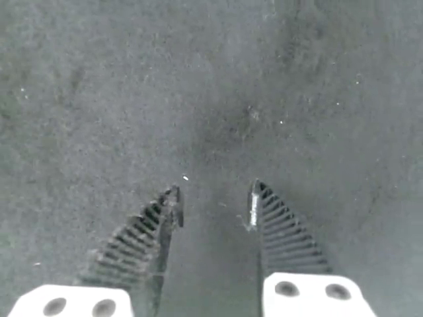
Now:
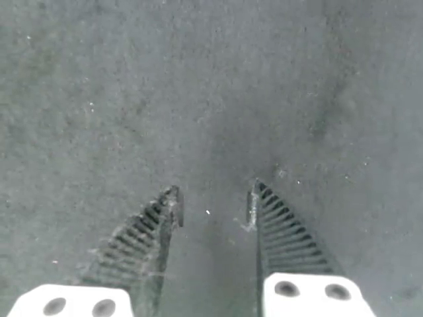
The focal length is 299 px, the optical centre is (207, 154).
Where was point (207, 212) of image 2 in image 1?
[186, 178]
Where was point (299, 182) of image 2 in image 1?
[282, 122]
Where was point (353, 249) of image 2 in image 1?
[367, 184]
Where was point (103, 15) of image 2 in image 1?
out of view
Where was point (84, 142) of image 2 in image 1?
[28, 133]
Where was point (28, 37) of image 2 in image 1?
out of view
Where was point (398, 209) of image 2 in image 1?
[411, 127]
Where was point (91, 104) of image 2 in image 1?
[22, 89]
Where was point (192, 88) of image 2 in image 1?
[127, 45]
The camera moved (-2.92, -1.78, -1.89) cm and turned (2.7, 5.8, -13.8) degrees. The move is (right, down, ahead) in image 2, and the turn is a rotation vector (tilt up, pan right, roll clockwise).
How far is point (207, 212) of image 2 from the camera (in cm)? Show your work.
Same point in image 1: (186, 178)
Lens distortion: small
Corrected for the turn = (186, 178) rotated by (-2.7, -5.8, 13.8) degrees = (148, 183)
Shift in x = 148 − 207 = -59 px
Pixels from centre = 148 − 207 = -59 px
Depth = (focal length × move right − pixels from centre × move ahead) / shift = (299 × (-2.92) − (-59) × (-1.89)) / (-59) = (-873.08 − 111.51) / (-59) = -984.59 / (-59) = 16.7 cm
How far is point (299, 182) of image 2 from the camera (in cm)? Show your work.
Same point in image 1: (282, 122)
Lens distortion: small
Corrected for the turn = (282, 122) rotated by (-2.7, -5.8, 13.8) degrees = (254, 151)
Shift in x = 254 − 299 = -45 px
Pixels from centre = 254 − 207 = 47 px
Depth = (focal length × move right − pixels from centre × move ahead) / shift = (299 × (-2.92) − 47 × (-1.89)) / (-45) = (-873.08 − (-88.83)) / (-45) = -784.25 / (-45) = 17.4 cm
